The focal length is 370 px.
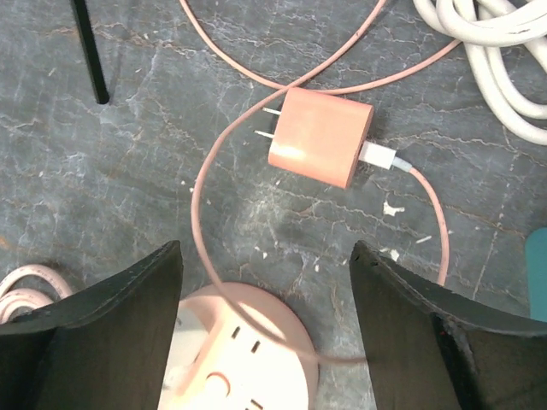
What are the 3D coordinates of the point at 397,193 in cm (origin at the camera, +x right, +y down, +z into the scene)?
(6.5, -0.6, 19.5)

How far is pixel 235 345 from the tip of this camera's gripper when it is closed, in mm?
74

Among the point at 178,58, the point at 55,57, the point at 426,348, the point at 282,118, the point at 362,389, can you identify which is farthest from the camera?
the point at 55,57

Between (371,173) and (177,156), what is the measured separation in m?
0.12

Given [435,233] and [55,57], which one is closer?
[435,233]

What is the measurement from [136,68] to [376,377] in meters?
0.22

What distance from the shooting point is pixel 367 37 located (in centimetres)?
19.6

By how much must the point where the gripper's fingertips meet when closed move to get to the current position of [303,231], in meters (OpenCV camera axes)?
(0.020, -0.002, 0.061)

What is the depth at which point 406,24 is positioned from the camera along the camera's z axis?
190mm

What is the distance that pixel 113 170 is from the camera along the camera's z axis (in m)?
0.24

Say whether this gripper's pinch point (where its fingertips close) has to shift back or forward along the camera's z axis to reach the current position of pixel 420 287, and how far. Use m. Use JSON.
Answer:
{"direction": "back", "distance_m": 0.054}

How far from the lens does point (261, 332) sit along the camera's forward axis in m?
0.19

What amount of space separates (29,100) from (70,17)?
0.07m

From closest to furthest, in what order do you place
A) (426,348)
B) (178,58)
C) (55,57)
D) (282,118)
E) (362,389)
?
(426,348) → (282,118) → (362,389) → (178,58) → (55,57)

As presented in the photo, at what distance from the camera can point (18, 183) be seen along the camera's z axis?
0.881 ft

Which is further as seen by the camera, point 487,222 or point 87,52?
point 87,52

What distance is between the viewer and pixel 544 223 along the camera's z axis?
0.18 m

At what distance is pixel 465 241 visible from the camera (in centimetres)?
18.7

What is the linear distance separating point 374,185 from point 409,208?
22 millimetres

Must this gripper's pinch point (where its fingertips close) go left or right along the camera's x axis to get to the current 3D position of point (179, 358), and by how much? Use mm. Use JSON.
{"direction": "left", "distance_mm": 48}

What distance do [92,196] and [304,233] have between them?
0.487 ft

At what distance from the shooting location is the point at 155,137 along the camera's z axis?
0.769 ft

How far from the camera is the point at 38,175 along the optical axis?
0.863 ft

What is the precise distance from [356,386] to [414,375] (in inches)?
5.44

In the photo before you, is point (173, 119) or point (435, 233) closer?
point (435, 233)

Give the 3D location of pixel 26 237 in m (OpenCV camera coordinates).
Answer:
(-0.182, 0.024, 0.269)

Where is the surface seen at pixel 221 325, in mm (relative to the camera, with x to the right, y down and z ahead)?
(-27, 64, 195)
